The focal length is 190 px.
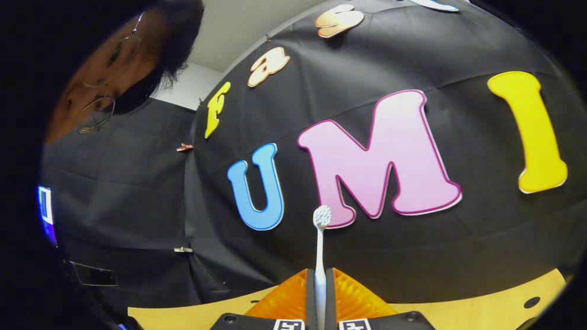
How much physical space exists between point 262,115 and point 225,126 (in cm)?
28.3

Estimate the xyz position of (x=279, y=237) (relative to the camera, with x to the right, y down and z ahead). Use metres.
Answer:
(-0.052, 0.272, 0.585)

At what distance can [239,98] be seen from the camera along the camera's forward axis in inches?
32.35

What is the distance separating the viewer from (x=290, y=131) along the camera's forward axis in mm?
564

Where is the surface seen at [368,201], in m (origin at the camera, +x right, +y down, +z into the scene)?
(0.162, 0.089, 0.383)

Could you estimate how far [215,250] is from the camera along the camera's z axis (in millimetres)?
836

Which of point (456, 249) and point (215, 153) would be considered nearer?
point (456, 249)

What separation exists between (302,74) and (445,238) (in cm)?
65.9

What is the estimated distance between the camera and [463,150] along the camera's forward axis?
0.817ft

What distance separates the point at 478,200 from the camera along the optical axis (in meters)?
0.216

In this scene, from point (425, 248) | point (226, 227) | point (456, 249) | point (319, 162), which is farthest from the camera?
point (226, 227)

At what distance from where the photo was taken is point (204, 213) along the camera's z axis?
3.022 ft

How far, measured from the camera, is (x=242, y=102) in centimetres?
79.8

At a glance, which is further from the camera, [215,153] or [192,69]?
[192,69]

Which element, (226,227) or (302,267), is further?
(226,227)

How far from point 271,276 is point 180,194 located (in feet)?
2.439

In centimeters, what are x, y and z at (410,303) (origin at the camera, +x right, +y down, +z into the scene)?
(29.3, 40.7, 29.1)

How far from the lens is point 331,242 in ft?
1.475

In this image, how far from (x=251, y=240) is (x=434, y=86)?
819 millimetres

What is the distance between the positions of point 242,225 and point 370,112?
0.648m

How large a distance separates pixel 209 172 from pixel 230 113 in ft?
1.135

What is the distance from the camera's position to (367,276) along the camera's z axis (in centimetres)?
38.0

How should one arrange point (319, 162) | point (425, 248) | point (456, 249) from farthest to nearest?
point (319, 162), point (425, 248), point (456, 249)
